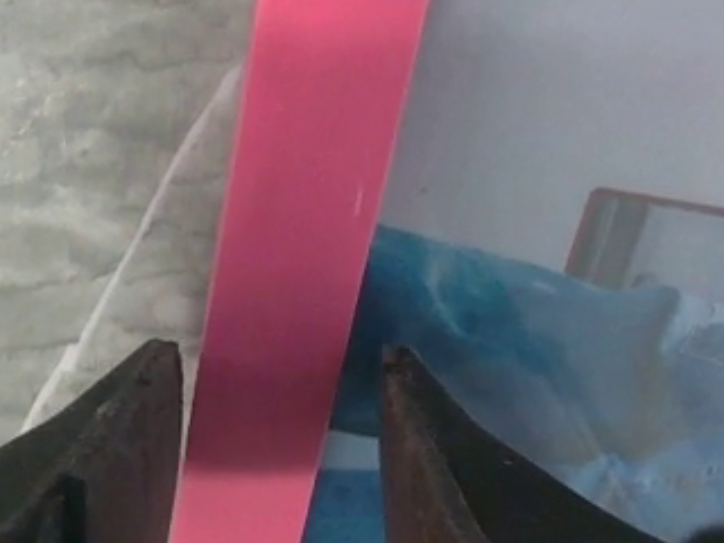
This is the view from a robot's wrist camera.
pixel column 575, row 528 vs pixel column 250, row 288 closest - pixel column 575, row 528
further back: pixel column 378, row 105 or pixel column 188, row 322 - pixel column 188, row 322
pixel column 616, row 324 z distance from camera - 15.6 centimeters
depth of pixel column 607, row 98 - 13.8 centimeters
